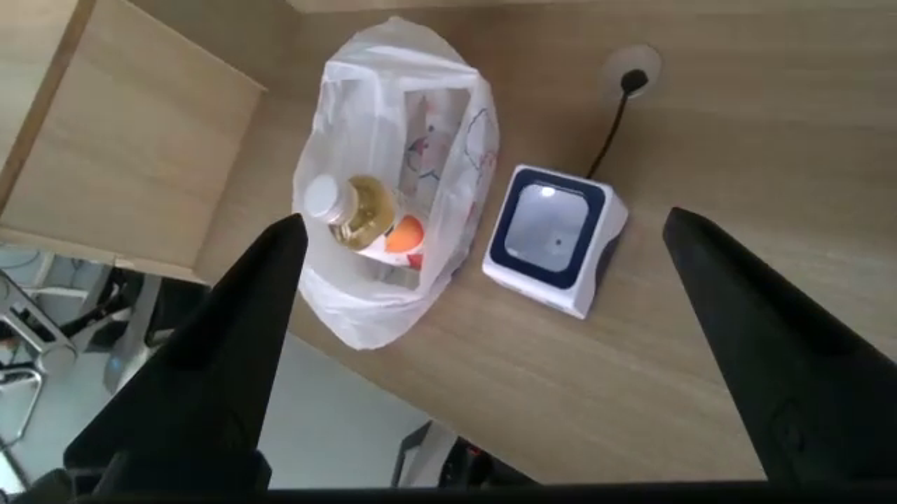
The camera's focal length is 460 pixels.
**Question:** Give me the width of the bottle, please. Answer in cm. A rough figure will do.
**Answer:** Approximately 6 cm.

